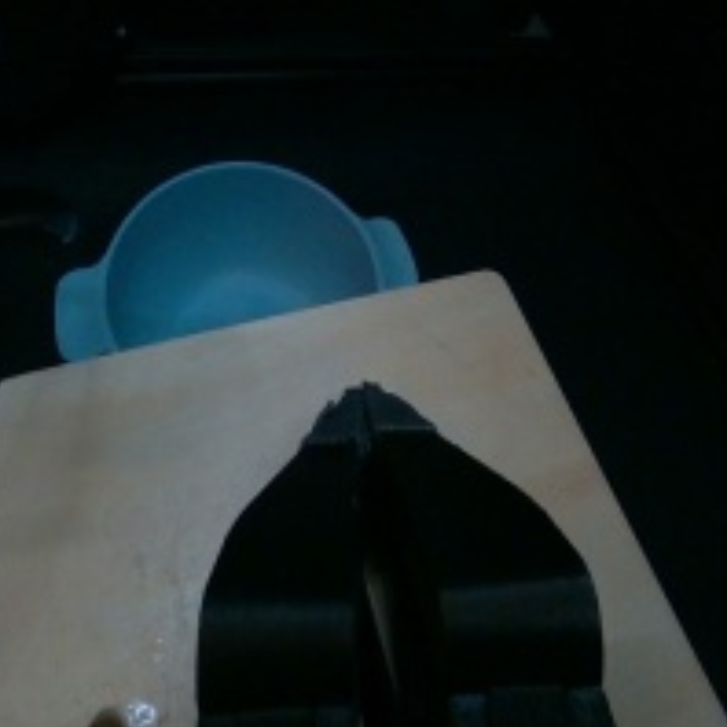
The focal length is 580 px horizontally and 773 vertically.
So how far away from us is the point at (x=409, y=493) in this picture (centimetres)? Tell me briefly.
Approximately 9.6 centimetres.
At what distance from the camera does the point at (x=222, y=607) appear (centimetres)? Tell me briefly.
It's about 7.1 centimetres away.
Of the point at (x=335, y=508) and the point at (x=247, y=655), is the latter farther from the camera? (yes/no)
no
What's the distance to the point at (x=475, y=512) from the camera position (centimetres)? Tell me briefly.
8.9 centimetres.
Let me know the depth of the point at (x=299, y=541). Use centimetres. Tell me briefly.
About 8.3 centimetres.
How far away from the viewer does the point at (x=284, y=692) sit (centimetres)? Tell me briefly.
It's 7.0 centimetres away.
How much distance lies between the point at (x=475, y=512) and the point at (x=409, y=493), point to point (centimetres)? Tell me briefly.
Around 1.2 centimetres.
